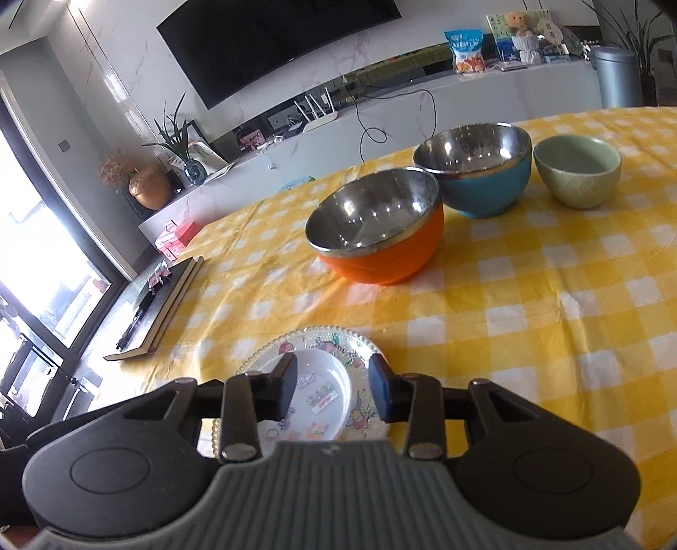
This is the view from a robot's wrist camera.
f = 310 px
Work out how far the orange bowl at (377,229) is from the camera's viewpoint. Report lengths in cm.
Around 28.9 centimeters.
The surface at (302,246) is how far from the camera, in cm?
Estimated at 40.8 centimeters.
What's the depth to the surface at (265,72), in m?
Maybe 1.366 meters.
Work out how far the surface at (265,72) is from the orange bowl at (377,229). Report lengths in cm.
156.1 centimeters
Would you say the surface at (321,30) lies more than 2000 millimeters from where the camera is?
No
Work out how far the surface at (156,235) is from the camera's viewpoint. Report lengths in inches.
83.6 inches from the camera.
